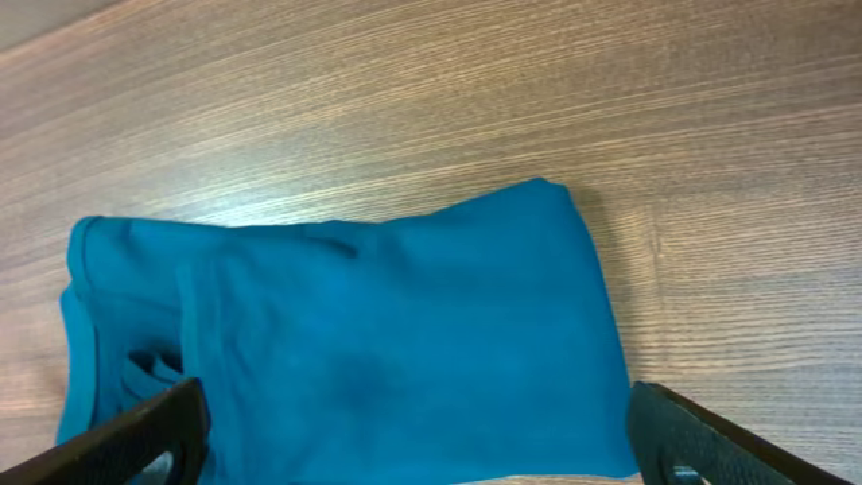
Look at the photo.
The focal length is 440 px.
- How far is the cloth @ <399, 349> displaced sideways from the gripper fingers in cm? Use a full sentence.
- In the left-right direction, the cloth is displaced from the claw by 1.9 cm left.
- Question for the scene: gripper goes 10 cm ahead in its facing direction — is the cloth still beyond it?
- Yes
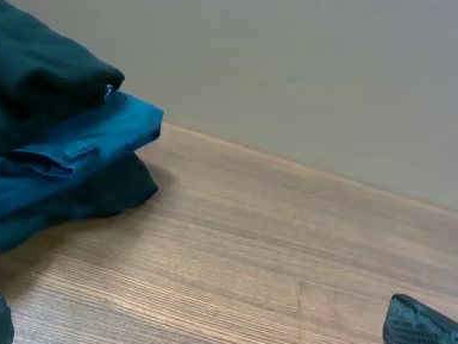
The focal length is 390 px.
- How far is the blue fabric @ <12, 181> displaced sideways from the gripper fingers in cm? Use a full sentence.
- In the left-right direction, the blue fabric @ <12, 181> is displaced from the claw by 13.6 cm left.
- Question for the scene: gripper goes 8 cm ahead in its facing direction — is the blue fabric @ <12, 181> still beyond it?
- Yes
